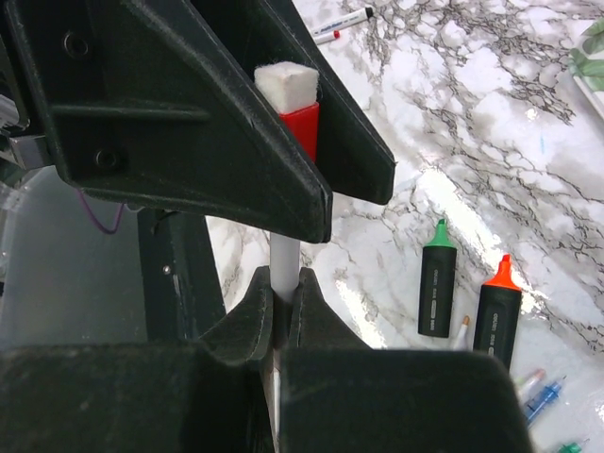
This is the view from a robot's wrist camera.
Input: How distant is the red cap @ [300, 127] from the pen @ [283, 266]? Measure in centimetres. Number only.
Output: 4.2
Input: Which has more distance from the camera: the spot at pixel [156, 297] or the spot at pixel [253, 21]?
Output: spot at pixel [156, 297]
Input: How far from the camera would you say the pen @ [283, 266] is? Measure in centimetres. Number only.
Output: 11.1
